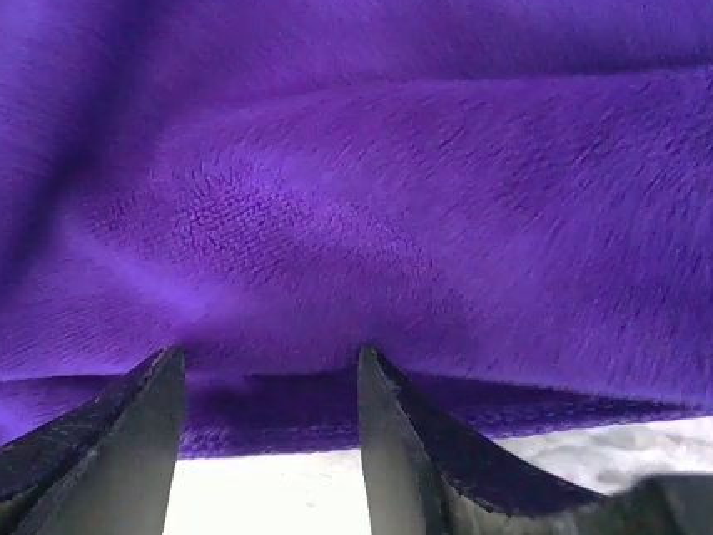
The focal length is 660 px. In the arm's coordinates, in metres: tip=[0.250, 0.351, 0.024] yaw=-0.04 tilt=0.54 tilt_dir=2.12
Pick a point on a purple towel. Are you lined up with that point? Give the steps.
Purple towel: pixel (481, 131)
Spot straight below the gripper: (268, 363)
Offset right in the picture ≈ 0.041 m
Offset up in the picture ≈ 0.056 m
Picture right, in the arm's axes = (cos(yaw), sin(yaw)) = (cos(-0.04), sin(-0.04)) = (0.999, -0.040)
Picture up, in the arm's axes = (-sin(yaw), cos(yaw)) = (0.040, 0.999)
Move = offset right · picture right + offset up · picture up = 0.041 · (0.999, -0.040) + 0.056 · (0.040, 0.999) = (0.043, 0.054) m
Goal = tip + move = (0.250, 0.351) + (0.043, 0.054) = (0.293, 0.405) m
Distance to move = √(0.043² + 0.054²) = 0.069 m
Lined up (within 0.02 m)? 0.069 ≥ 0.02, so no
